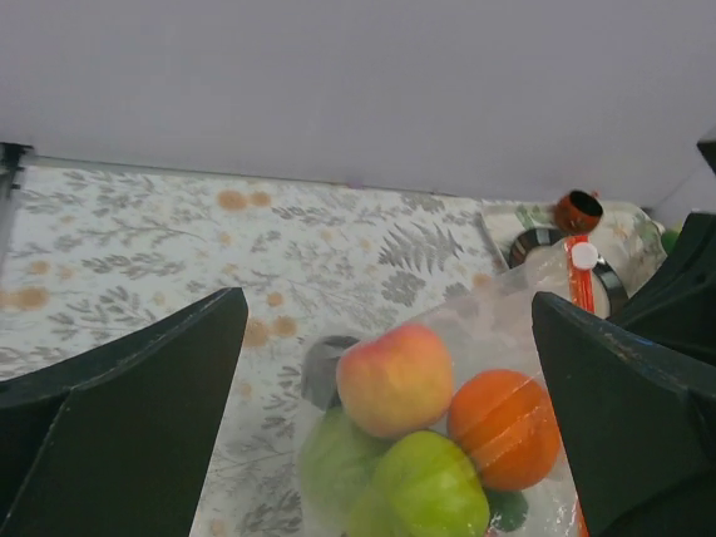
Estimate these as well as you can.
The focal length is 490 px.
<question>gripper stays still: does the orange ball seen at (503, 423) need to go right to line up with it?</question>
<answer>no</answer>
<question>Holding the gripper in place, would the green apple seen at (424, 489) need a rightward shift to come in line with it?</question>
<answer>no</answer>
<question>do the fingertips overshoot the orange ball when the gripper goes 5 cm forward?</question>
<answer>yes</answer>
